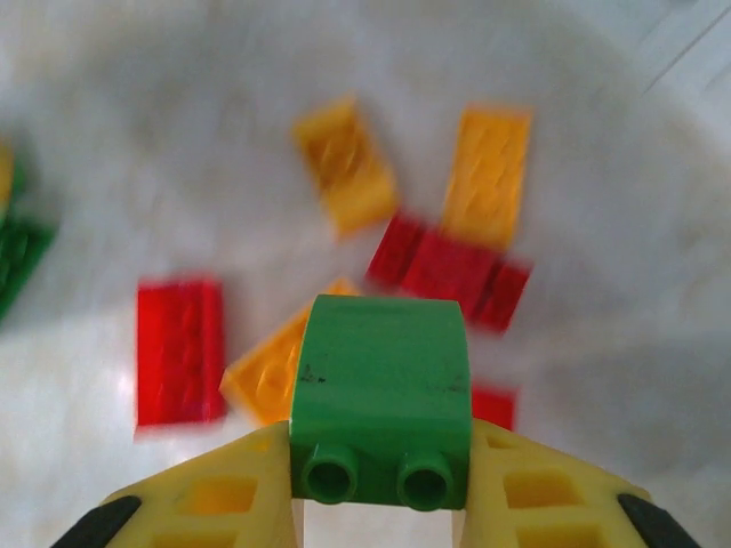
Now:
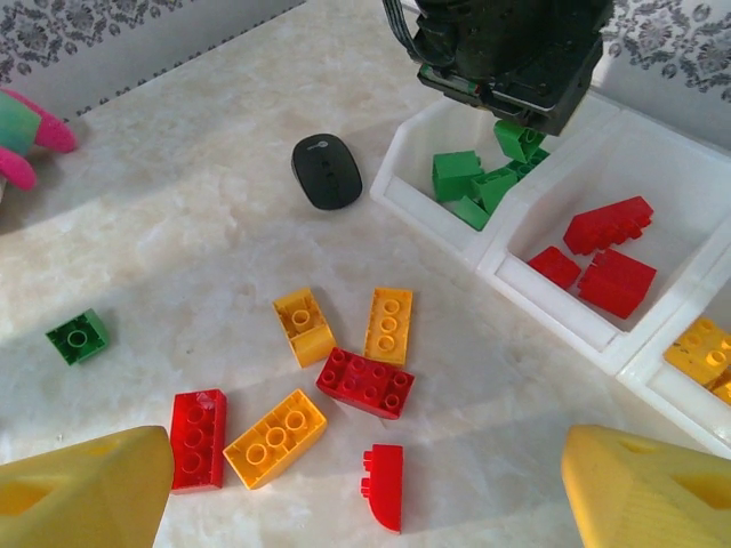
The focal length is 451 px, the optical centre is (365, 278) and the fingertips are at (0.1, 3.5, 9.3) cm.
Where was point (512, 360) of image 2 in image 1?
[682, 244]
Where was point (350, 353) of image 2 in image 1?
[421, 223]
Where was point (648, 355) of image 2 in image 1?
out of view
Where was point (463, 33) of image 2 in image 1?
out of view
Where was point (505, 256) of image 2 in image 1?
out of view
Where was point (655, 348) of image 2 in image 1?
out of view
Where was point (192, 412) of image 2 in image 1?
[168, 313]
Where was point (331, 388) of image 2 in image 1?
[393, 282]
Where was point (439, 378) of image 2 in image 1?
[562, 265]
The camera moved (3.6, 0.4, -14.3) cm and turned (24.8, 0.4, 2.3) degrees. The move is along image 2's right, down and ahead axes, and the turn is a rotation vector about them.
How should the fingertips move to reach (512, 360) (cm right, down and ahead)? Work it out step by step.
In image 1: (682, 244)
Lens distortion: small
Without the rotation = (682, 244) rotated by (-24.8, -0.4, -2.3) degrees = (698, 432)
Disparity in x = 698 - 512 = 186 px
Pixels from centre = 698 - 365 = 333 px
Depth = (focal length * move right - pixels from centre * move ahead) / disparity = (451 * 3.6 - 333 * (-14.3)) / 186 = (1623.6 - (-4761.9)) / 186 = 6385.5 / 186 = 34.3 cm
Right of the camera = (x - centre x) * depth / focal length = (512 - 365) * 34.3 / 451 = 11.2 cm
Down from the camera = (y - centre y) * depth / focal length = (360 - 278) * 34.3 / 451 = 6.2 cm
From the fingertips = (right, down, depth) - fingertips = (11.2, 6.2, 34.3) - (0.1, 3.5, 9.3) = (11.1, 2.7, 25.0) cm
Is that point where the fingertips would close? no
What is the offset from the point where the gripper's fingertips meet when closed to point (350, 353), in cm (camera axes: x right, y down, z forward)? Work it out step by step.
In image 1: (421, 223)
Lens distortion: small
Without the rotation = (421, 223) rotated by (-24.8, -0.4, -2.3) degrees = (422, 421)
Disparity in x = 422 - 350 = 72 px
Pixels from centre = 422 - 365 = 57 px
Depth = (focal length * move right - pixels from centre * move ahead) / disparity = (451 * 3.6 - 57 * (-14.3)) / 72 = (1623.6 - (-815.1)) / 72 = 2438.7 / 72 = 33.9 cm
Right of the camera = (x - centre x) * depth / focal length = (350 - 365) * 33.9 / 451 = -1.1 cm
Down from the camera = (y - centre y) * depth / focal length = (353 - 278) * 33.9 / 451 = 5.6 cm
From the fingertips = (right, down, depth) - fingertips = (-1.1, 5.6, 33.9) - (0.1, 3.5, 9.3) = (-1.2, 2.1, 24.6) cm
Is that point where the fingertips would close? no
